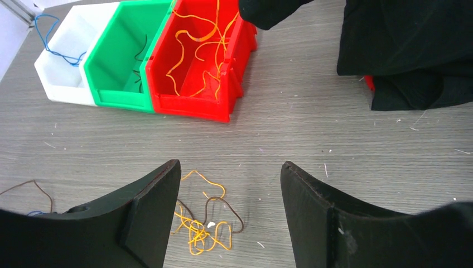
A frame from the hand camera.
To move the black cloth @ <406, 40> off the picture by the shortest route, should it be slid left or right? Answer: right
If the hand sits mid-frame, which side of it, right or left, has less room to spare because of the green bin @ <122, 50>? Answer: left
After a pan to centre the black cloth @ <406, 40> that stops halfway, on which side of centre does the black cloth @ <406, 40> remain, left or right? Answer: right
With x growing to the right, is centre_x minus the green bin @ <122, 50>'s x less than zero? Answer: no
